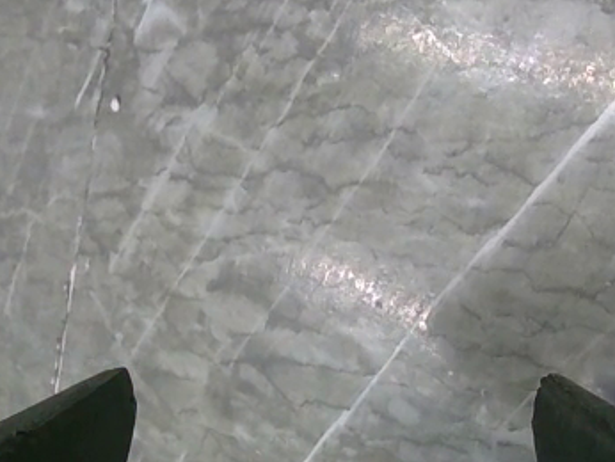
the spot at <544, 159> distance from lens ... 16 cm
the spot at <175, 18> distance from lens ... 24 cm
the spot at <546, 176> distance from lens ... 16 cm
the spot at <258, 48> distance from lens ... 22 cm
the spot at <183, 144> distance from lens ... 24 cm
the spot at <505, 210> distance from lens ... 17 cm
